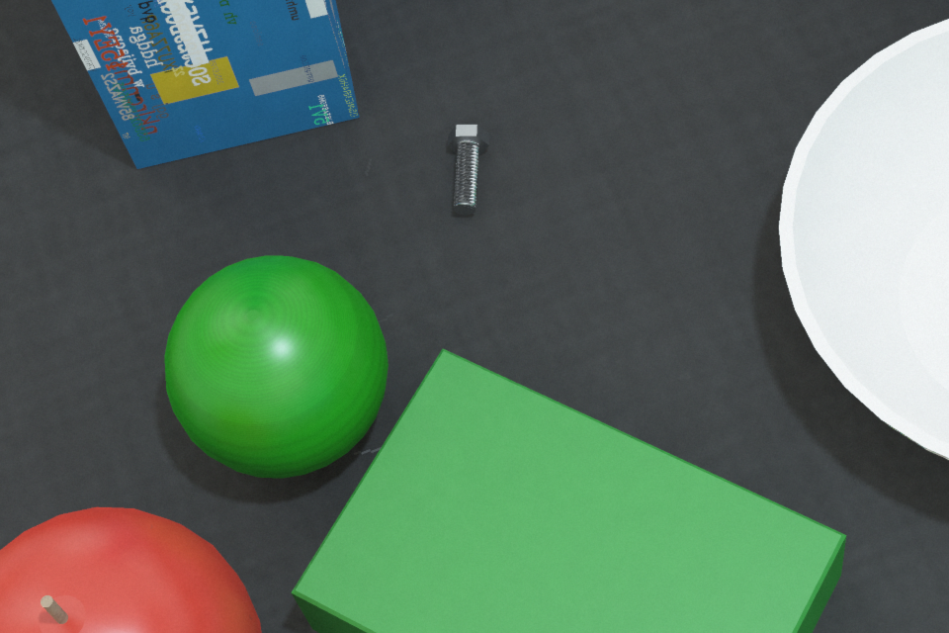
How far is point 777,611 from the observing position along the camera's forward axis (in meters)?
0.42

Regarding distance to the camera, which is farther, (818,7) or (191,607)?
(818,7)

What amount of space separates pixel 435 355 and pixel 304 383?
0.06m

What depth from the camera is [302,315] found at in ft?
1.43

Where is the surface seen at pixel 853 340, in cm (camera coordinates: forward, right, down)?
(45.3, 8.7, 0.6)

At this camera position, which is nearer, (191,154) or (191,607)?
(191,607)

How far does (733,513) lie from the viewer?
428mm

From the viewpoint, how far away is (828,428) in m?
0.46

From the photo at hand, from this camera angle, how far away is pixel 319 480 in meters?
0.47

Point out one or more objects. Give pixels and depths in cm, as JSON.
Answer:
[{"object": "box", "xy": [555, 529], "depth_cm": 43.1}]

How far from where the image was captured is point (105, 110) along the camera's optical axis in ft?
1.74

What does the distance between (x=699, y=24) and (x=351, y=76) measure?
0.306 feet

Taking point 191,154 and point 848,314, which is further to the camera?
point 191,154

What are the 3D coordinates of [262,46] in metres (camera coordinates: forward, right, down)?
(0.484, -0.052, -0.066)

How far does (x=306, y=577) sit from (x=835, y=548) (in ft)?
0.38

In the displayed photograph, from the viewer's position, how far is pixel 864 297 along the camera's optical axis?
0.47m

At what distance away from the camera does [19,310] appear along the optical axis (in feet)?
1.66

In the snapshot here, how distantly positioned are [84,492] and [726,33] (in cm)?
20.2
